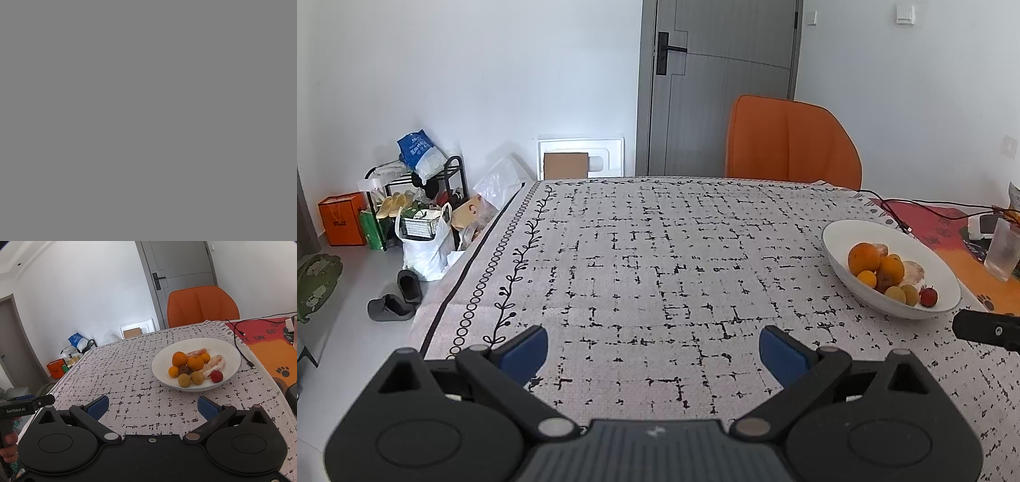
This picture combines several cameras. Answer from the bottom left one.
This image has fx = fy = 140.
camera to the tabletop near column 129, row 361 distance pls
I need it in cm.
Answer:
about 43.7 centimeters
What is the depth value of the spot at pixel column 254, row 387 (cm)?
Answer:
about 21.6 centimeters
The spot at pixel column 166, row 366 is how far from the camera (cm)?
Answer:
about 33.8 centimeters
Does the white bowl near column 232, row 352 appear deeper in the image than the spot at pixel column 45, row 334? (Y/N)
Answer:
N
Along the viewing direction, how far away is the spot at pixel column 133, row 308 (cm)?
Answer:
about 172.9 centimeters
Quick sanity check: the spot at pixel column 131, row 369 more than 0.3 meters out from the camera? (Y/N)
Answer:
Y
